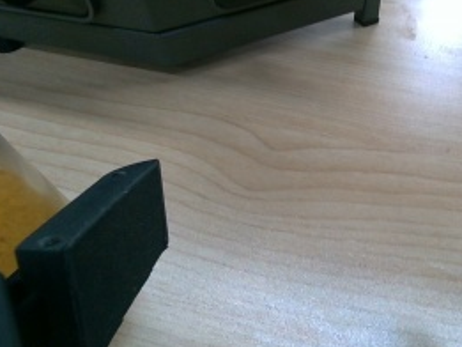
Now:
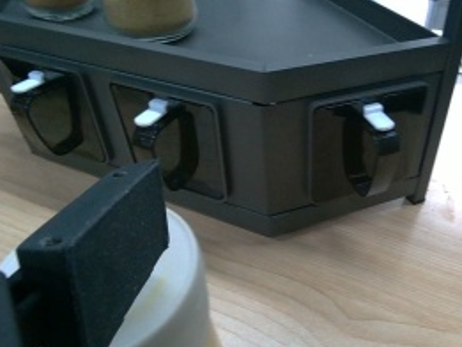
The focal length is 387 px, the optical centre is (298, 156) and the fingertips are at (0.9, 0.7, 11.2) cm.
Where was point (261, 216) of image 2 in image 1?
[146, 36]
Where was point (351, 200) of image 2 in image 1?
[276, 14]
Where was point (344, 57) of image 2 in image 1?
out of view
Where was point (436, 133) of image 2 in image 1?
out of view
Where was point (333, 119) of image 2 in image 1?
out of view
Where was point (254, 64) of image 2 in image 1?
out of view
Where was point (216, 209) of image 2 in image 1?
[87, 37]
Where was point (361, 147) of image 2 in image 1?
out of view
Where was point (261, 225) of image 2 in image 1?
[151, 51]
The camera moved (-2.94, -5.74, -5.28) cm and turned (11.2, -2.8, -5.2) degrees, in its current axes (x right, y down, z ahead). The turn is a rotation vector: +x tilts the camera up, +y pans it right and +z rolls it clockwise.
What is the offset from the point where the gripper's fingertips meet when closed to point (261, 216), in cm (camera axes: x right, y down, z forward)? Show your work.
Match in image 1: (146, 36)
Lens distortion: small
Without the rotation = (146, 36) rotated by (-11.2, 2.8, 5.2) degrees = (181, 105)
Shift in y = 105 − 216 = -111 px
Pixels from centre = 105 − 156 = -51 px
Depth = (focal length × move down − pixels from centre × move ahead) / shift = (387 × (-5.74) − (-51) × (-5.28)) / (-111) = (-2221.38 − 269.28) / (-111) = -2490.66 / (-111) = 22.4 cm
Right of the camera = (x − centre x) × depth / focal length = (261 − 298) × 22.4 / 387 = -2.1 cm
Down from the camera = (y − centre y) × depth / focal length = (216 − 156) × 22.4 / 387 = 3.5 cm
From the fingertips = (right, down, depth) − fingertips = (-2.1, 3.5, 22.4) − (0.9, 0.7, 11.2) = (-3.0, 2.8, 11.2) cm
Between the fingers? no
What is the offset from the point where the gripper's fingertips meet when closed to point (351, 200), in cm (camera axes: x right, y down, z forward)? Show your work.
Match in image 1: (276, 14)
Lens distortion: small
Without the rotation = (276, 14) rotated by (-11.2, 2.8, 5.2) degrees = (305, 95)
Shift in y = 95 − 200 = -105 px
Pixels from centre = 95 − 156 = -61 px
Depth = (focal length × move down − pixels from centre × move ahead) / shift = (387 × (-5.74) − (-61) × (-5.28)) / (-105) = (-2221.38 − 322.08) / (-105) = -2543.46 / (-105) = 24.2 cm
Right of the camera = (x − centre x) × depth / focal length = (351 − 298) × 24.2 / 387 = 3.3 cm
Down from the camera = (y − centre y) × depth / focal length = (200 − 156) × 24.2 / 387 = 2.8 cm
From the fingertips = (right, down, depth) − fingertips = (3.3, 2.8, 24.2) − (0.9, 0.7, 11.2) = (2.4, 2.1, 13.0) cm
Between the fingers? no
